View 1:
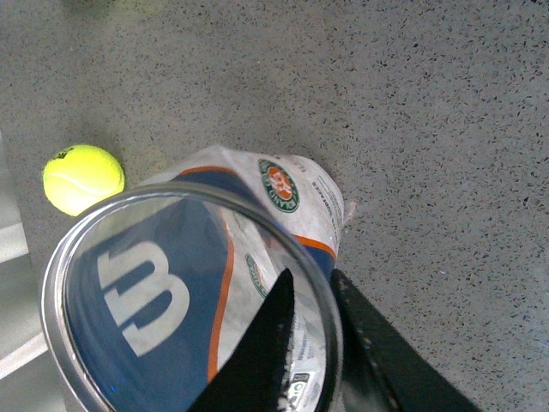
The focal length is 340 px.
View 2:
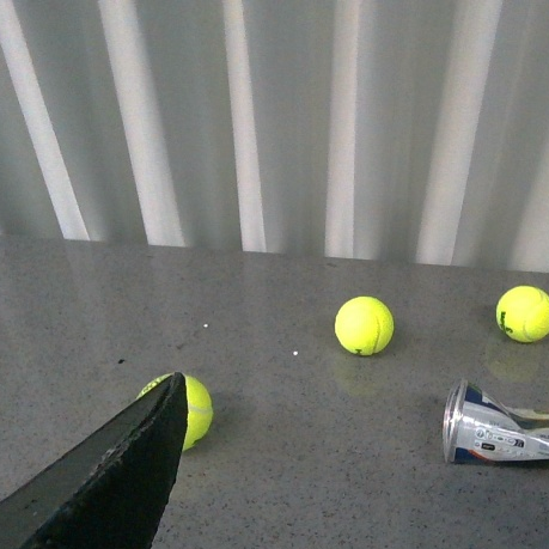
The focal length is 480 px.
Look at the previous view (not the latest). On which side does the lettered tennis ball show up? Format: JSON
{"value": "left"}
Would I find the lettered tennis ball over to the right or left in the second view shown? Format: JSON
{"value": "right"}
